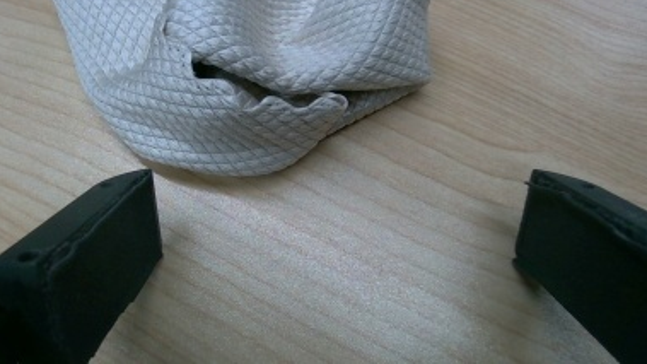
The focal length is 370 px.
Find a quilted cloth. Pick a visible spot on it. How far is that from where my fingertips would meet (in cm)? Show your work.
Where the fingertips would meet: at (334, 180), depth ≈ 11.2 cm
Quilted cloth: at (243, 50), depth ≈ 8.6 cm
Forward = object depth - fingertip depth = 8.6 - 11.2 = -2.6 cm
Right of the fingertips ≈ -2.3 cm
Down from the fingertips ≈ -3.2 cm
Straight-line distance = sqrt(forward^2 + right^2 + down^2) = sqrt((-2.6)^2 + (-2.3)^2 + (-3.2)^2) = 4.7 cm
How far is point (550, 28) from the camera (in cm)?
13.1
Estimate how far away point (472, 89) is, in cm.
12.0
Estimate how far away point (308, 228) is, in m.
0.100
